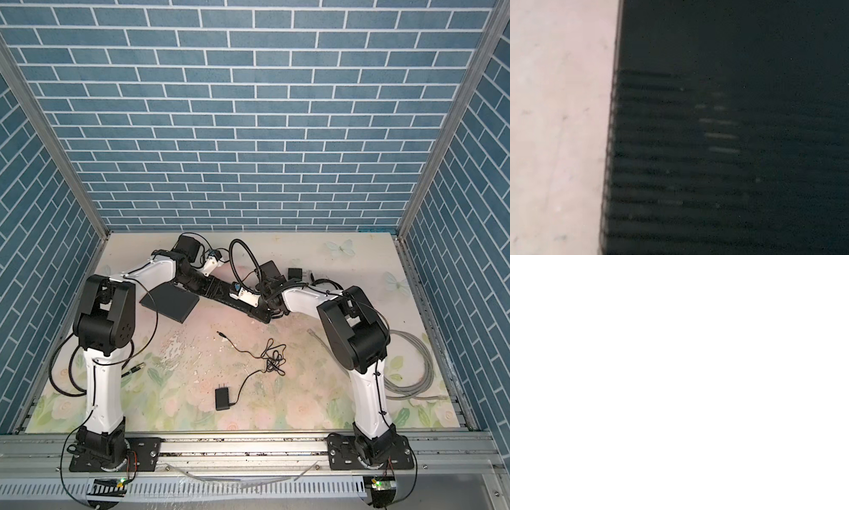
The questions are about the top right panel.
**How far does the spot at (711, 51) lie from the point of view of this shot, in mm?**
89 millimeters

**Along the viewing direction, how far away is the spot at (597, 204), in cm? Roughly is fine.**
10 centimeters

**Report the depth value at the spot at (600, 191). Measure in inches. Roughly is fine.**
4 inches

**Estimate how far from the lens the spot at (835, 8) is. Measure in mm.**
101 millimeters

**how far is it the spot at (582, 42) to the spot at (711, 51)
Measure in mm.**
41 millimeters

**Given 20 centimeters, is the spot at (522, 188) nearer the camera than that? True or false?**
True

